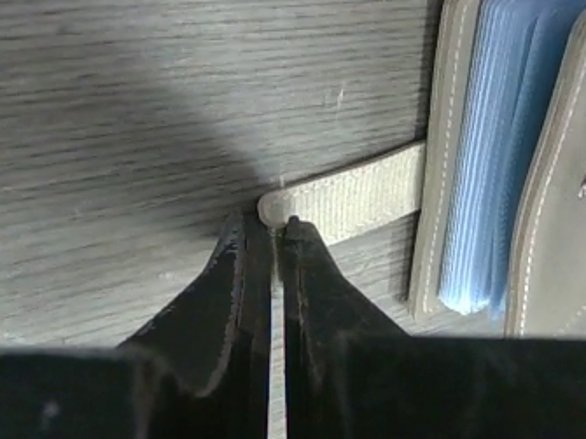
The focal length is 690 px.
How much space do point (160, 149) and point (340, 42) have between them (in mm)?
42

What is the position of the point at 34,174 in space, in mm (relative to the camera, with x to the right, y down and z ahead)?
(-45, -8, 120)

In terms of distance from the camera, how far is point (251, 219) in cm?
14.7

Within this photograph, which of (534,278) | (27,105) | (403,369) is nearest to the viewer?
(403,369)

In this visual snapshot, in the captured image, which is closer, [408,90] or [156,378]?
[156,378]

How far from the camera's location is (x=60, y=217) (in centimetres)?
12.8

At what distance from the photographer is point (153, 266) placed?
0.15 meters

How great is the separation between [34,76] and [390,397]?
94 mm

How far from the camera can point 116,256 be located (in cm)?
14.0

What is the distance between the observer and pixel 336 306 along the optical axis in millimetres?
96

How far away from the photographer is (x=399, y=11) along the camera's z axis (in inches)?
5.48

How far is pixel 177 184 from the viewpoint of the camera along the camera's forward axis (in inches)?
5.39

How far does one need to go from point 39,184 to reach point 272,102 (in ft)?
0.15

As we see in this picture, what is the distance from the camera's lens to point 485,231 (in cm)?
16.7

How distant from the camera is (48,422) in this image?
0.03 metres

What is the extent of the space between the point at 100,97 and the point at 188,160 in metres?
0.02

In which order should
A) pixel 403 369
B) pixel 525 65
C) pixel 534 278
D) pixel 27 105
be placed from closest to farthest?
pixel 403 369 < pixel 27 105 < pixel 525 65 < pixel 534 278

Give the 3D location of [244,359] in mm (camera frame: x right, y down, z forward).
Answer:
(-6, 15, 79)

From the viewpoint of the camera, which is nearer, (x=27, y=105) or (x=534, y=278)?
(x=27, y=105)

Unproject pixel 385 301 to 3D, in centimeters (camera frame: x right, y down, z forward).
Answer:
(2.6, 2.3, 19.7)

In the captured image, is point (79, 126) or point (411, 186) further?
point (411, 186)

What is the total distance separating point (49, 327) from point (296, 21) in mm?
79

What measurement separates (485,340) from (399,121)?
0.417 ft
